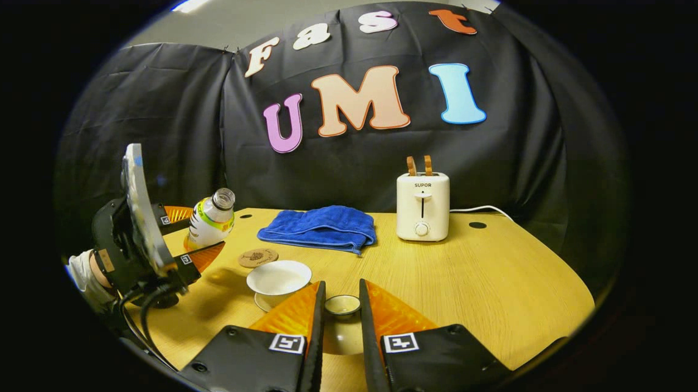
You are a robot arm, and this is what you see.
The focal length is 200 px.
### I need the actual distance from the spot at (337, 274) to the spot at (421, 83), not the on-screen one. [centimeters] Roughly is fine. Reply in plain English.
Best guess: 73 cm.

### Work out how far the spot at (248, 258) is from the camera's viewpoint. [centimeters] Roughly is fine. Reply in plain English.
38 cm.

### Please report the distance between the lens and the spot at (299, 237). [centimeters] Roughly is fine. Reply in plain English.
Looks like 47 cm.

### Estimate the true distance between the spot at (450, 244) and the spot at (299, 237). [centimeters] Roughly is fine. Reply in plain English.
~36 cm

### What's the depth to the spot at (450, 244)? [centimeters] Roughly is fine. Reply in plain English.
That's 38 cm.

